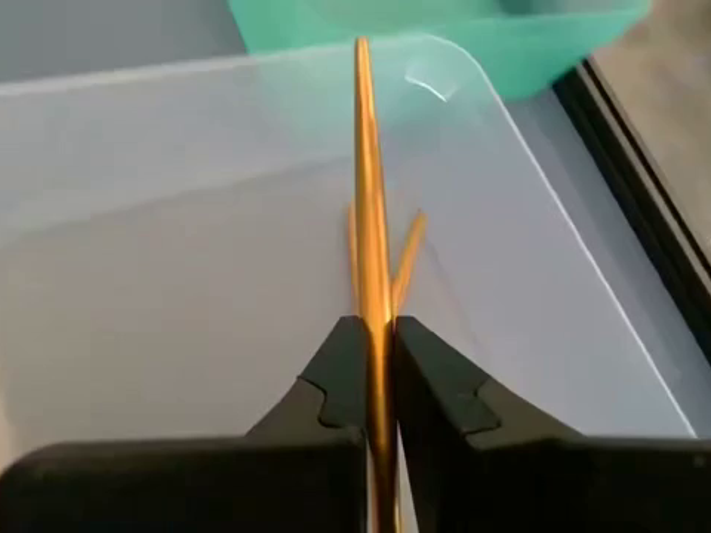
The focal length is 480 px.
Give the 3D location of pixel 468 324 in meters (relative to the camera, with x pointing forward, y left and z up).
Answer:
(0.214, -0.049, -0.026)

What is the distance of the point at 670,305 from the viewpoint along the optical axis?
0.266 meters

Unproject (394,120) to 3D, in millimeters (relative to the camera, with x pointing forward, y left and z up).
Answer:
(223, -18, 67)

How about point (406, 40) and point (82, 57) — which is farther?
point (82, 57)

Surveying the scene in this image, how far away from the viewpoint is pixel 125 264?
0.172 m

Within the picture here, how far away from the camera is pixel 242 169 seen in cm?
20.5

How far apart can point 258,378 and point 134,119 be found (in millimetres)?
98

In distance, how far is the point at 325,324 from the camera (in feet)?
0.628

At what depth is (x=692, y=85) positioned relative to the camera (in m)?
2.059

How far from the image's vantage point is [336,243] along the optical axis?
0.676ft

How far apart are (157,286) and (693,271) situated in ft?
0.879

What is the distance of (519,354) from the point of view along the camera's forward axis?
0.207 metres

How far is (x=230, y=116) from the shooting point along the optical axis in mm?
171

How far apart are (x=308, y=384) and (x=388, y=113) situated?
169 millimetres

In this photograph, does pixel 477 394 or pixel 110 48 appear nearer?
pixel 477 394

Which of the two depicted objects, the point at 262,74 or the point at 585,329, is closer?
the point at 262,74

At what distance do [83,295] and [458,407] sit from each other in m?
0.146
